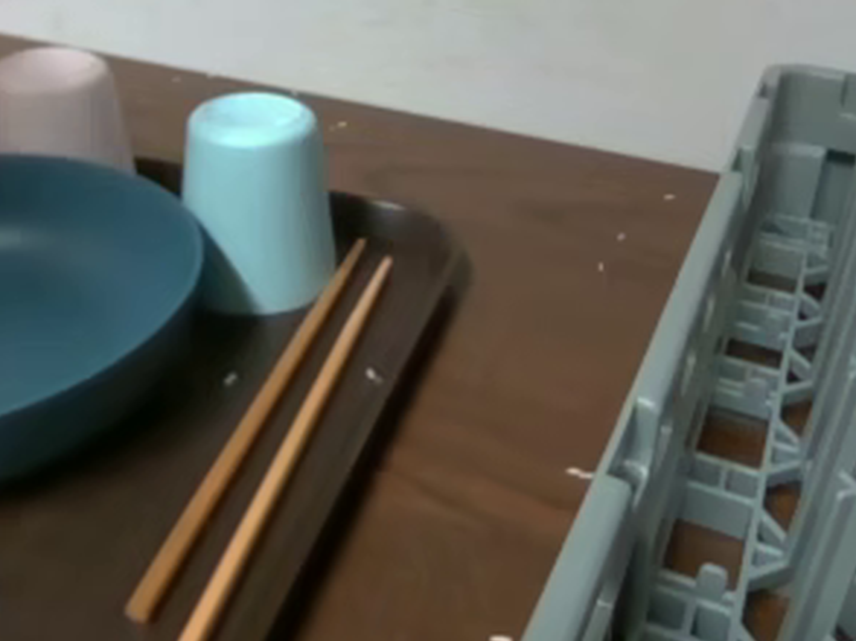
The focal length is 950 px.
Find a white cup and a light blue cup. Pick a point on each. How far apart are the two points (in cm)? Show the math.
White cup: at (56, 109), depth ≈ 44.2 cm
Light blue cup: at (257, 193), depth ≈ 40.7 cm
Difference in the image plane ≈ 11.1 cm
Depth difference = 44.2 − 40.7 = 3.5 cm
Total distance = √(difference in the image plane² + depth difference²) = √(11.1² + 3.5²) = 11.6 cm
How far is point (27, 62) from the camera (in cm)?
45.5
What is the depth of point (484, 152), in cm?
61.5
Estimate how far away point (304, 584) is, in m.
0.30
